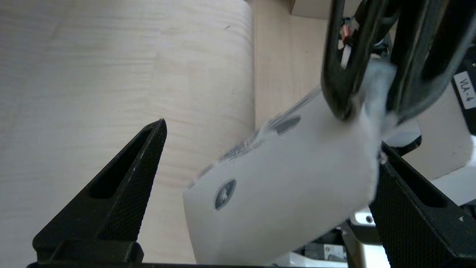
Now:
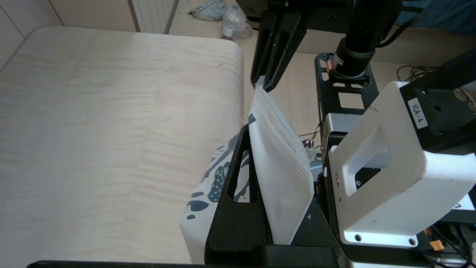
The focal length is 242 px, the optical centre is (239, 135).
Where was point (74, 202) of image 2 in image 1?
[65, 187]
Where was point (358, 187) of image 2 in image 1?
hidden
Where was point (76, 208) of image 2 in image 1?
[68, 194]
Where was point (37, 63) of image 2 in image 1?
[8, 18]
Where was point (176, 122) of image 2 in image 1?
[179, 94]
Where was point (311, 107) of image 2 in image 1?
[315, 78]
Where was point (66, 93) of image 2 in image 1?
[47, 58]
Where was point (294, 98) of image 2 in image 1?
[298, 67]
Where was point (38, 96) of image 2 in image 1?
[13, 61]
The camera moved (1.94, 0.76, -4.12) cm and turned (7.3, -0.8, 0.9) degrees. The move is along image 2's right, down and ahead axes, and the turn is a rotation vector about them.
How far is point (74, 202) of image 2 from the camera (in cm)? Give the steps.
In image 1: (65, 187)
Lens distortion: small
Without the rotation = (65, 187) rotated by (-7.3, 0.8, -0.9) degrees = (65, 222)
Shift in y = 222 - 202 = 20 px
Pixels from centre = 222 - 135 = 87 px
Depth = (focal length * move down - pixels from centre * move ahead) / shift = (242 * 0.76 - 87 * (-4.12)) / 20 = (183.92 - (-358.44)) / 20 = 542.36 / 20 = 27.1 cm
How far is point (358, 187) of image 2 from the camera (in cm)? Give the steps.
In image 1: hidden, so can't triangulate
Depth: about 49.8 cm
